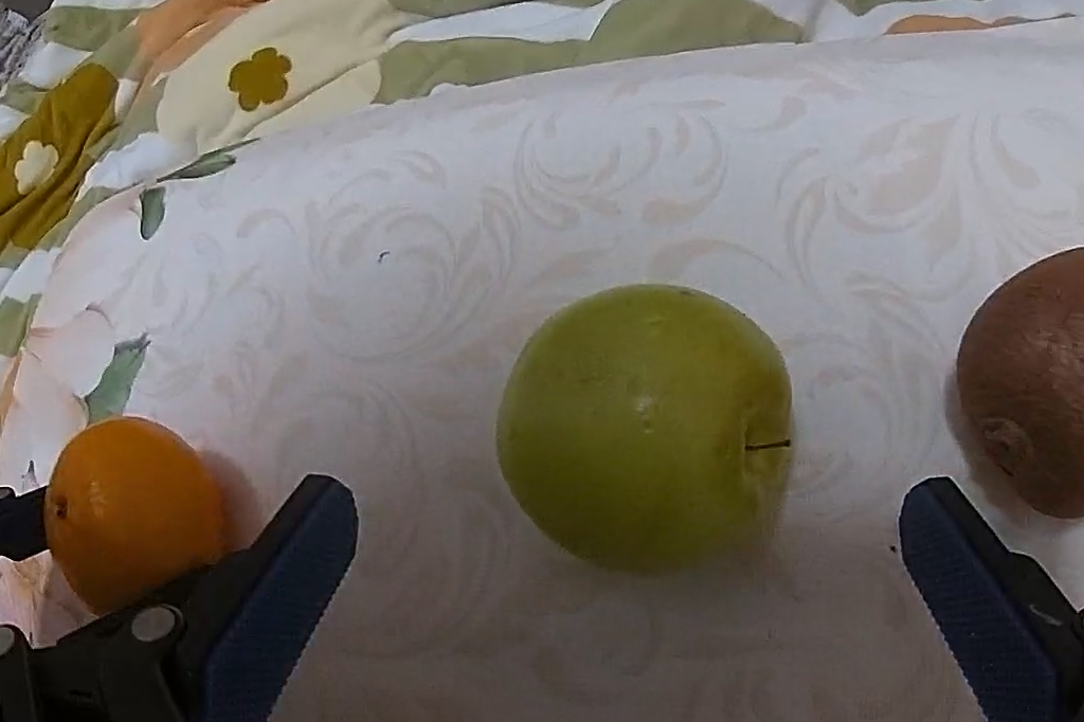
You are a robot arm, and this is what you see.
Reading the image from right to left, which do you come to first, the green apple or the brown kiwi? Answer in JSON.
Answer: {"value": "the brown kiwi"}
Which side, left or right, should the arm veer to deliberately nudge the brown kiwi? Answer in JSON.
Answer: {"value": "right"}
